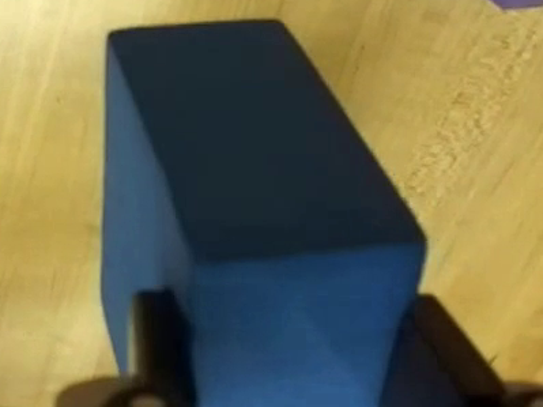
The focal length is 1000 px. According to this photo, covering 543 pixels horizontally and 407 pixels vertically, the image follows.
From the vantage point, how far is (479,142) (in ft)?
1.501

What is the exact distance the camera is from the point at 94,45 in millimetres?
392

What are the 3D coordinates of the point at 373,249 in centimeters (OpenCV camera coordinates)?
(1.5, 0.7, 15.6)

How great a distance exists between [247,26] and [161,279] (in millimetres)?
67

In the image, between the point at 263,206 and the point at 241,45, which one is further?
the point at 241,45

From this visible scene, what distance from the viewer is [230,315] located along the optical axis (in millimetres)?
155

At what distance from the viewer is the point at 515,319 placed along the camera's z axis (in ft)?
1.781

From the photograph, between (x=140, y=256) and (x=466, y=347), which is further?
(x=140, y=256)

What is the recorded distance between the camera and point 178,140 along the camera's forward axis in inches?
6.91

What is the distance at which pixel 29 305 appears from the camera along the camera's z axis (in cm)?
48.3

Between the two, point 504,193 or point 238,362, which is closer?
point 238,362

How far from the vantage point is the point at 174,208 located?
160mm

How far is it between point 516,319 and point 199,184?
1.334 ft

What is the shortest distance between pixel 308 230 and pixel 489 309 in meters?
0.394

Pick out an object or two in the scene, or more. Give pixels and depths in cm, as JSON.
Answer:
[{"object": "blue block", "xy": [267, 150], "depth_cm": 17.6}]

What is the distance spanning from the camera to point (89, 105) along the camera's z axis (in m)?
0.410

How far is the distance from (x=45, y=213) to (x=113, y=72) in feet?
0.836

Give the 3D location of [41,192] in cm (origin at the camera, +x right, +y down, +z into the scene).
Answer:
(-10.3, -0.5, 43.6)
